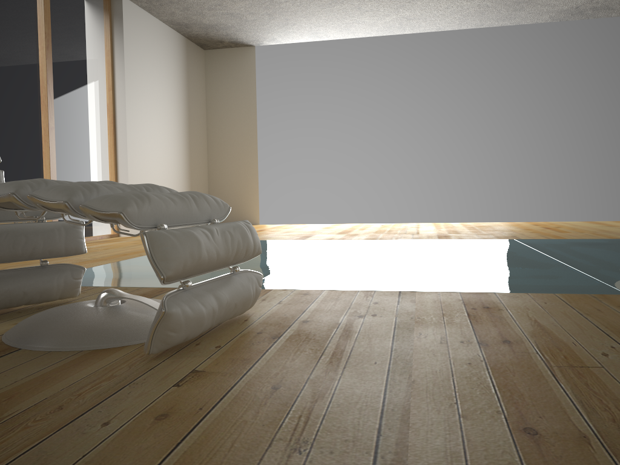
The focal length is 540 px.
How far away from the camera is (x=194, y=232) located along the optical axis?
53.3 inches

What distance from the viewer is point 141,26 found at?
19.0 feet

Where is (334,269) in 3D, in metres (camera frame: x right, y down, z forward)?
(0.12, 0.27, 2.72)

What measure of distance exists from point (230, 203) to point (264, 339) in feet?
20.4

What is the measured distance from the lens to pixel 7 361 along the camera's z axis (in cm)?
126

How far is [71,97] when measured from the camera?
486 cm

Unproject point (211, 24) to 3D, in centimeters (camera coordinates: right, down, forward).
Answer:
(-118, -229, 640)

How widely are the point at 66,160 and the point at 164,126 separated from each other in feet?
5.48

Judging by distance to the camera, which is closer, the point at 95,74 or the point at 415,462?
the point at 415,462

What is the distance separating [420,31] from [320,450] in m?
6.76

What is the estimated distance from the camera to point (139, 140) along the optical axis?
573 centimetres

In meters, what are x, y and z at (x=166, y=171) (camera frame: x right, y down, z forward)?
(-1.69, -0.53, 6.32)

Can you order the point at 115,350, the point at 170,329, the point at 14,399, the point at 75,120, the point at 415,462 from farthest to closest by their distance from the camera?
the point at 75,120 → the point at 115,350 → the point at 170,329 → the point at 14,399 → the point at 415,462

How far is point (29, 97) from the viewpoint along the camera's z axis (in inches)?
171

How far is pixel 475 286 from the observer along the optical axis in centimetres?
215

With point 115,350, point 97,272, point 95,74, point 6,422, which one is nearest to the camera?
point 6,422

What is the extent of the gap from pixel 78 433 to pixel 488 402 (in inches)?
27.3

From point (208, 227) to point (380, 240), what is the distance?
10.1 feet

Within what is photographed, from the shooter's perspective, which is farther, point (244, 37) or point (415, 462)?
point (244, 37)

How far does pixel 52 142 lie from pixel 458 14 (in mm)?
4566

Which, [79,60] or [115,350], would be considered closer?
[115,350]

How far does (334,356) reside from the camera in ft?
4.10

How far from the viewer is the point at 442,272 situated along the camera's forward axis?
254 centimetres
